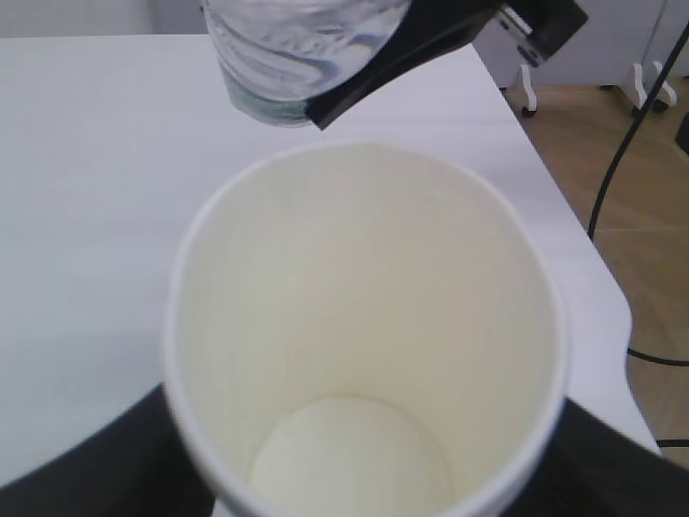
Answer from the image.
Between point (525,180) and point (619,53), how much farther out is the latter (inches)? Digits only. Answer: 50.9
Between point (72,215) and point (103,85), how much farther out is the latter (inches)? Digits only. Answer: 5.0
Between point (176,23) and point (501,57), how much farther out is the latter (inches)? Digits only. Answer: 18.0
